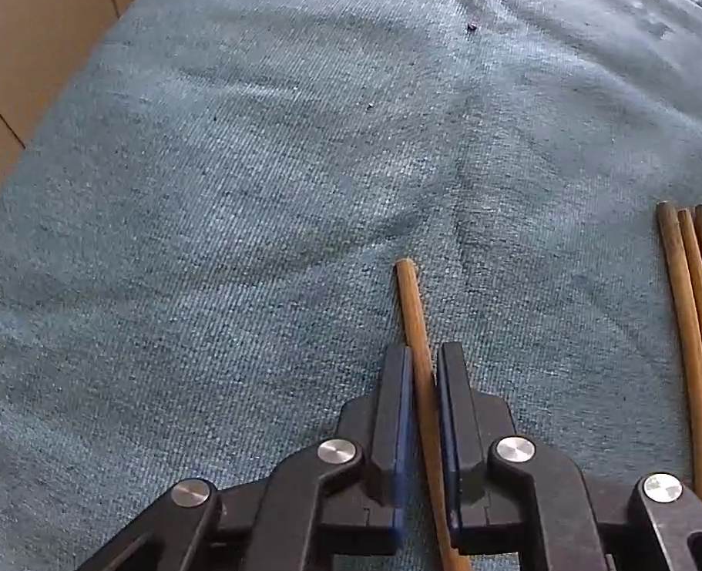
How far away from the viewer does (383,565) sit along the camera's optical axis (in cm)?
11.3

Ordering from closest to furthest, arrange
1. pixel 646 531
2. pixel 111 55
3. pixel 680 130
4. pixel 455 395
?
pixel 646 531 < pixel 455 395 < pixel 111 55 < pixel 680 130

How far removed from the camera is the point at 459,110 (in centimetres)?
15.7

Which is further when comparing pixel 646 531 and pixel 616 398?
pixel 616 398

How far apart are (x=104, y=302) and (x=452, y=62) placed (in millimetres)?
148

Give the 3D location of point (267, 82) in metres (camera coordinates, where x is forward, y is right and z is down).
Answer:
(0.151, -0.030, -0.069)

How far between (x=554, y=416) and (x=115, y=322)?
0.428 feet

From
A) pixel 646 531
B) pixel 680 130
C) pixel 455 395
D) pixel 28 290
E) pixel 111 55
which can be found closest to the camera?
pixel 646 531

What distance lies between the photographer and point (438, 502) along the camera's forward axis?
116mm

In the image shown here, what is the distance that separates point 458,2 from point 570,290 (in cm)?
13.1

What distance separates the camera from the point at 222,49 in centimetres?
15.3

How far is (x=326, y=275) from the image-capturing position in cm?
13.5

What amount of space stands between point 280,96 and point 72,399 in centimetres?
11.6

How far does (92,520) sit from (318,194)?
119 mm

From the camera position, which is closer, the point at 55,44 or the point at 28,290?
the point at 28,290

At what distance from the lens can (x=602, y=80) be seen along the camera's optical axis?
0.563 ft

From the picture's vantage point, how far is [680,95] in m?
0.18

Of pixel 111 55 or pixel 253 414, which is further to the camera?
pixel 111 55

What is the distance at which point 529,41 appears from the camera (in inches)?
6.78

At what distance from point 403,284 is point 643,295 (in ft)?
0.29

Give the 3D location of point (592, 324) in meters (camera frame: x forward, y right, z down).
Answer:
(0.139, 0.077, 0.014)

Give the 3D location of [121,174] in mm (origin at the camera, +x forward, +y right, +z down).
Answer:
(135, -74, -33)

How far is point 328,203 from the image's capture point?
14.1 centimetres
